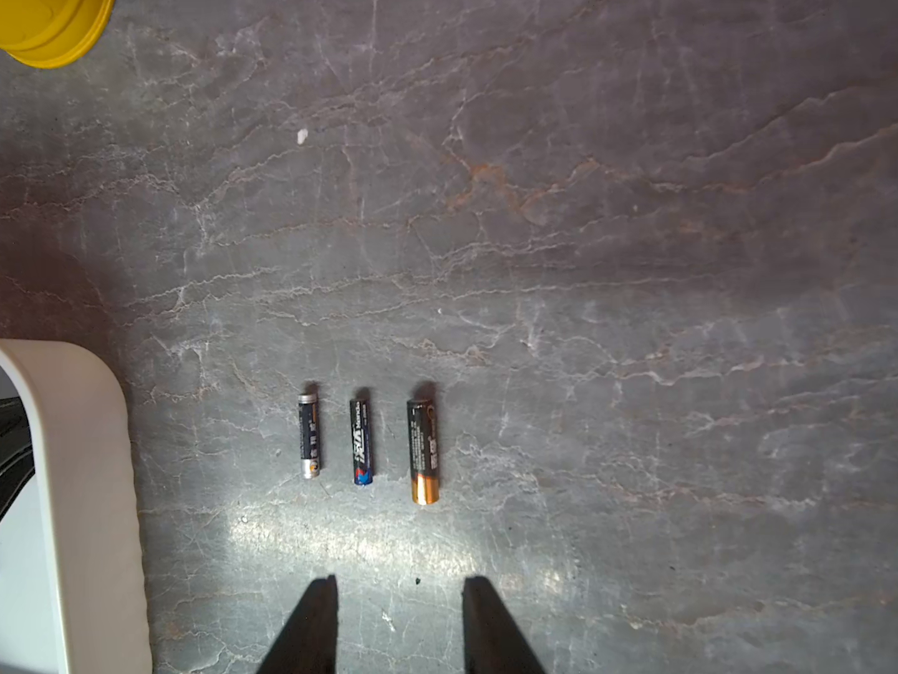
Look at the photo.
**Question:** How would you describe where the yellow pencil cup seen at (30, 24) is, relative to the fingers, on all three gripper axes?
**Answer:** left: 0.188 m, up: 0.137 m and forward: 0.199 m

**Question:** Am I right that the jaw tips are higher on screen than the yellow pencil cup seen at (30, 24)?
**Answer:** no

